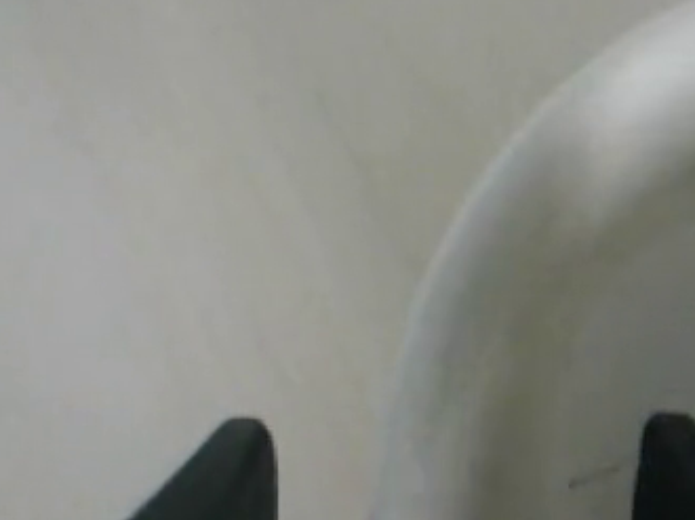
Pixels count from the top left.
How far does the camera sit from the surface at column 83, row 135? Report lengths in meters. Somewhere near 0.160 m.
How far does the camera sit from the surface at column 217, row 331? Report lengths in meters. Somewhere near 0.156 m.
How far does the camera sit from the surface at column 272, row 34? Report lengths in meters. Somewhere near 0.161 m.
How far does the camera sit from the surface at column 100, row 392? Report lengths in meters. Somewhere near 0.156 m.
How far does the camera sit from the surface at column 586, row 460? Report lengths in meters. Somewhere near 0.151 m.
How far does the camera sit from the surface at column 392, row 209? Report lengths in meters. Somewhere near 0.157 m.
